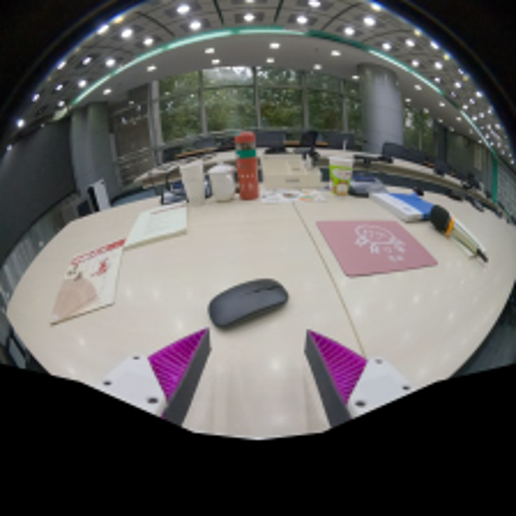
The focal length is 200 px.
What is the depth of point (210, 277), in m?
0.337
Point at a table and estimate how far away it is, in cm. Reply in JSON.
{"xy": [231, 249], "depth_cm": 40.5}
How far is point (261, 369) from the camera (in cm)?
20.0
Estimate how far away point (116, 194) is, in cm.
416.6
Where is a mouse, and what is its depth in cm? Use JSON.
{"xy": [247, 302], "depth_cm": 25.5}
